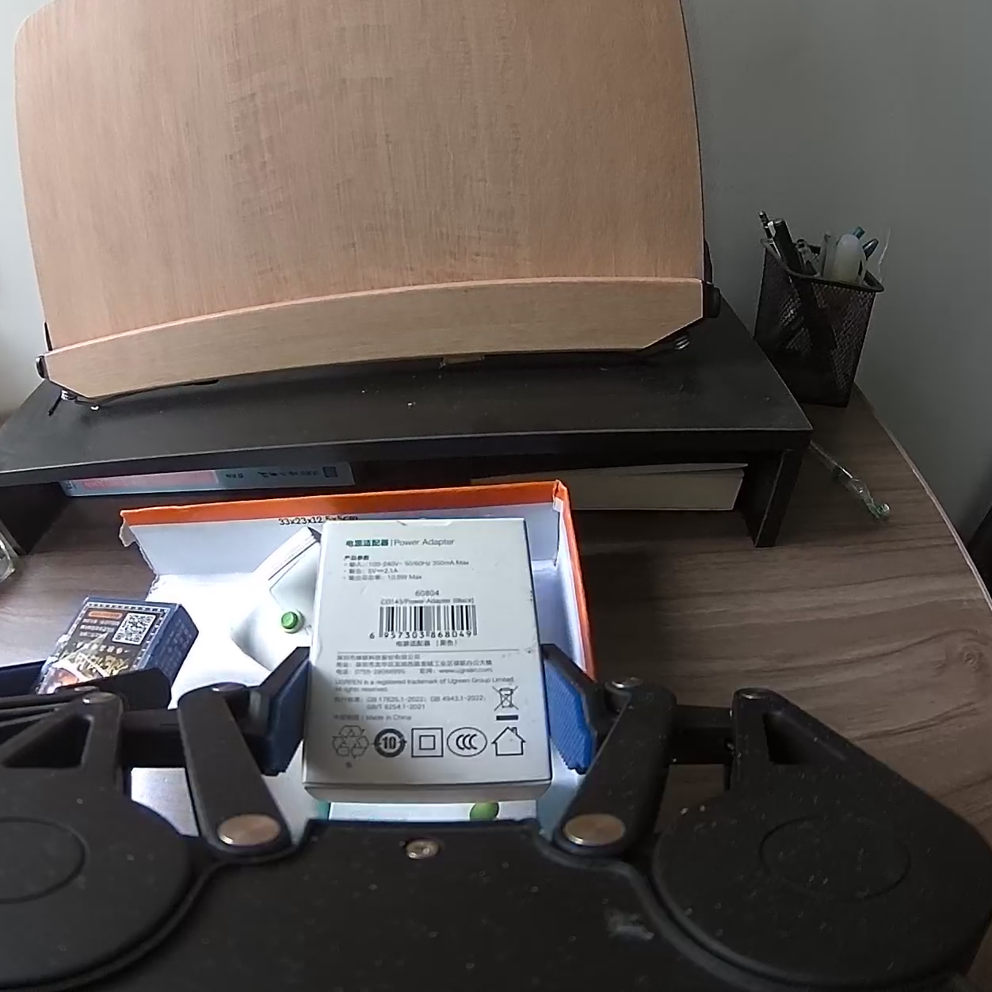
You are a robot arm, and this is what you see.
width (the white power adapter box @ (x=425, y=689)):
2.0 inches
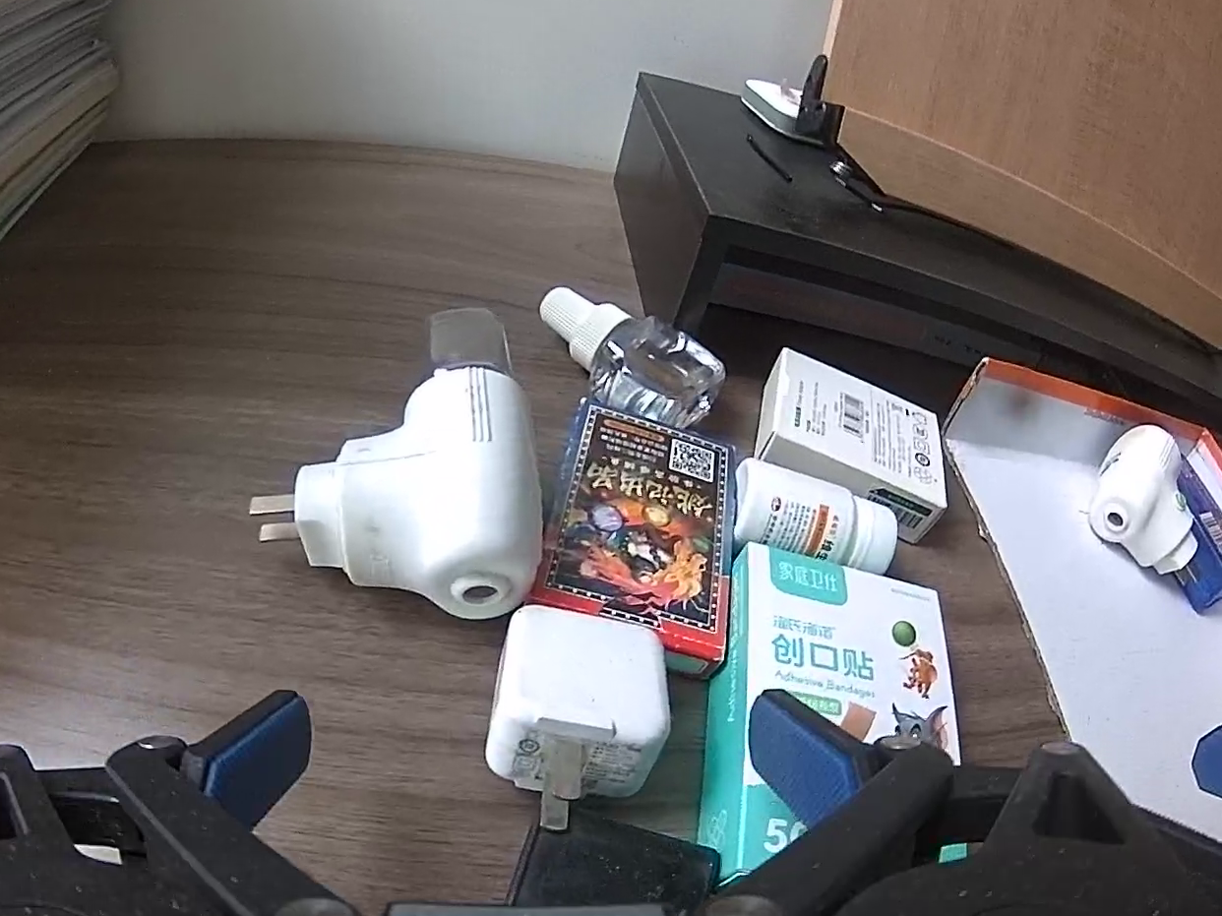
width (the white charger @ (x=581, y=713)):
1.6 inches
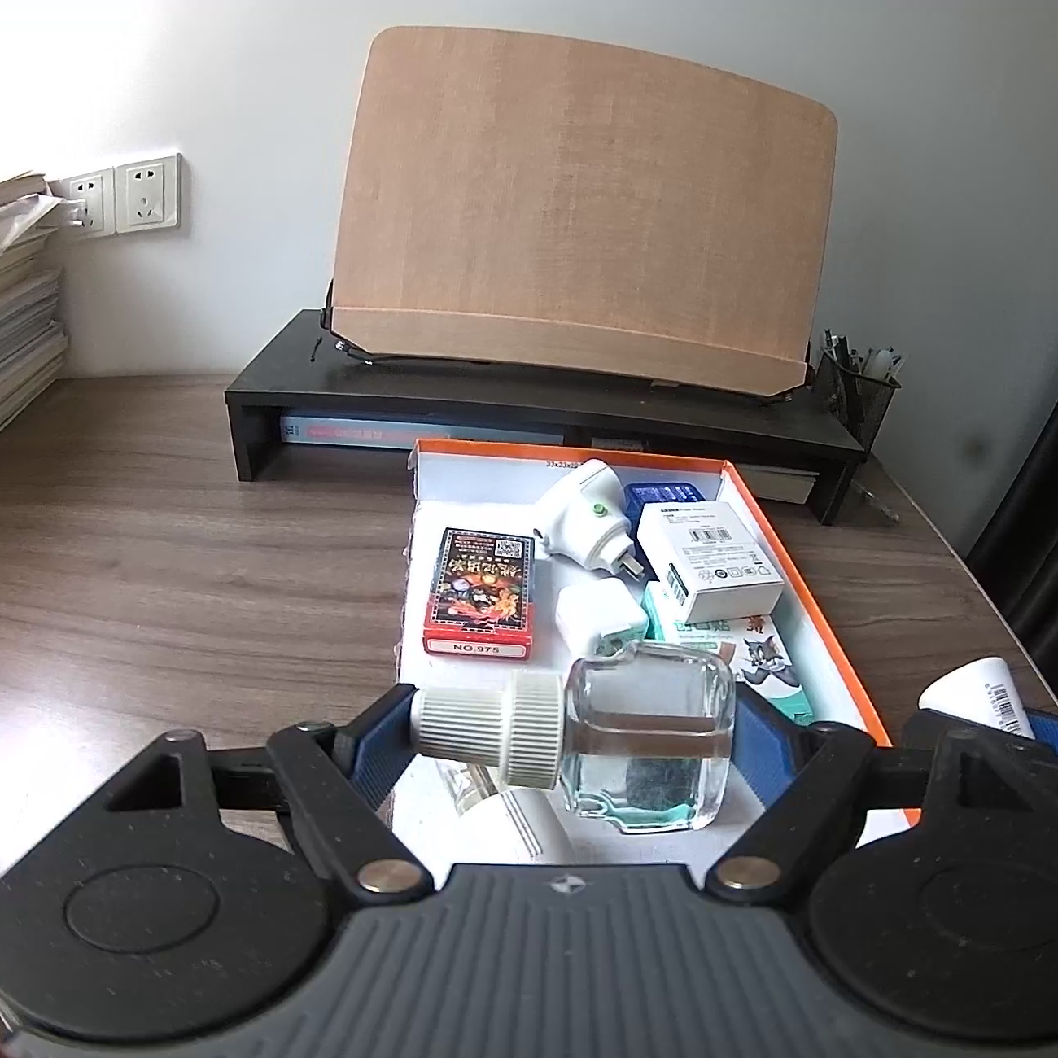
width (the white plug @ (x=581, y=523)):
2.1 inches
